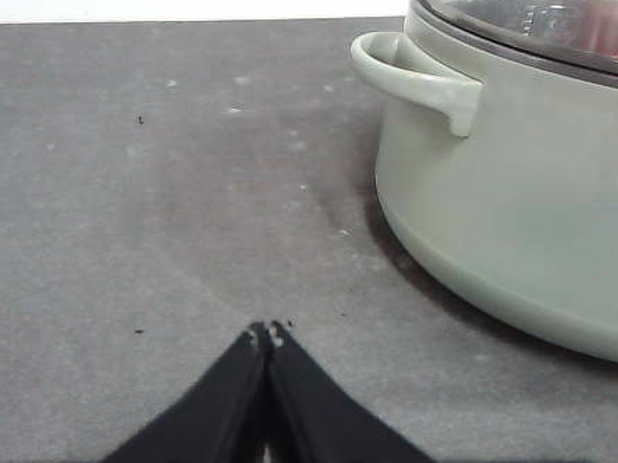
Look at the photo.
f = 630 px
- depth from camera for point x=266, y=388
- 11.2 cm
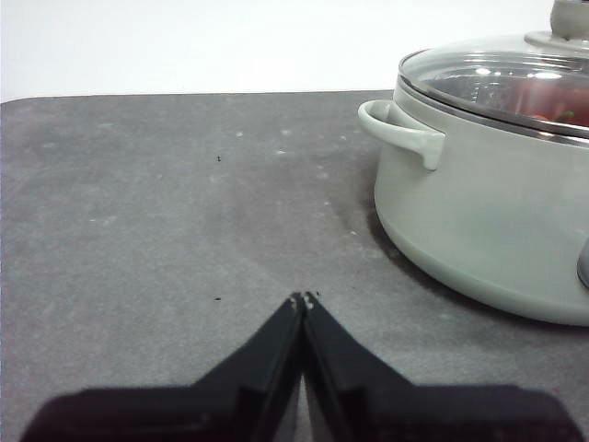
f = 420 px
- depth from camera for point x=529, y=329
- 28.3 cm
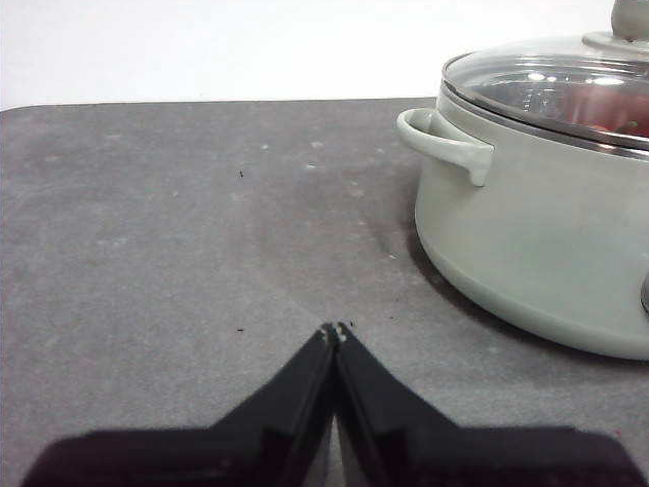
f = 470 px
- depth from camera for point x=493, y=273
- 28.3 cm
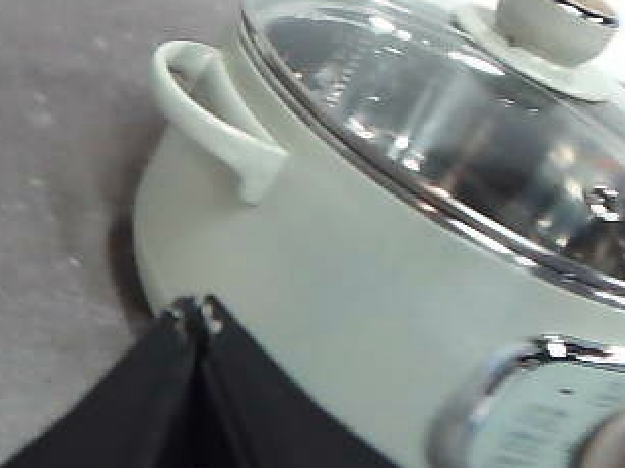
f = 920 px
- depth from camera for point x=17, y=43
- 54.0 cm
